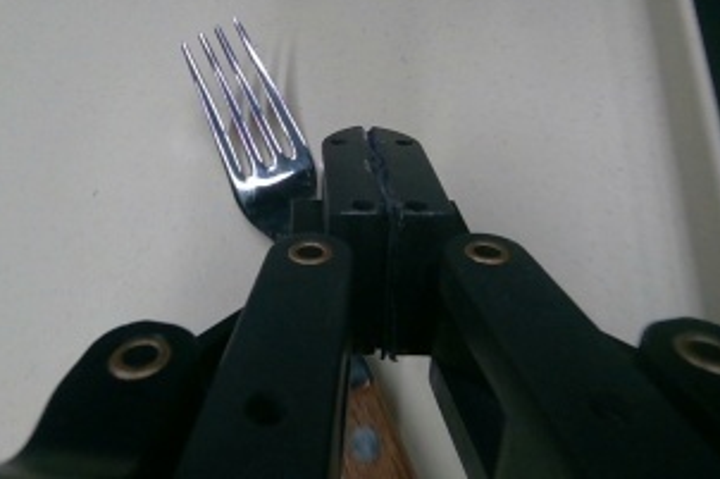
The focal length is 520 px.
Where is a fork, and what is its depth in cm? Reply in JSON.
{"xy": [270, 163], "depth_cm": 13.8}
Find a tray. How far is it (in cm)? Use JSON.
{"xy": [480, 29], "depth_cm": 15.0}
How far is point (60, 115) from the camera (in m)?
0.17
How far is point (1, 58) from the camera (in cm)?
19.1
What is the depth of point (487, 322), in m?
0.06
